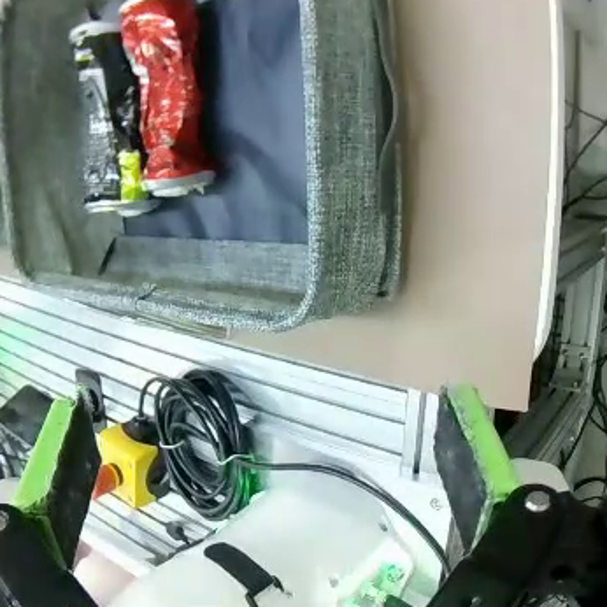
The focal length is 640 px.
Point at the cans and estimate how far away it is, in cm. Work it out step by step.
Position in the image: (167, 85)
Edge pixels: (138, 96), (203, 91)
Apparent span = sqrt((203 - 138)^2 + (96 - 91)^2) = 65 px
Real span: about 4.3 cm
Distance from the camera = focal length * real span / apparent span = 640 * 4.3 / 65 = 42.3 cm
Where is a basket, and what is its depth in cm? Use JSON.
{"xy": [349, 106], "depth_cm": 28.4}
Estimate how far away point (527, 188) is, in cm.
28.9
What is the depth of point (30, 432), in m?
0.73
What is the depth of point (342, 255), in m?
0.29
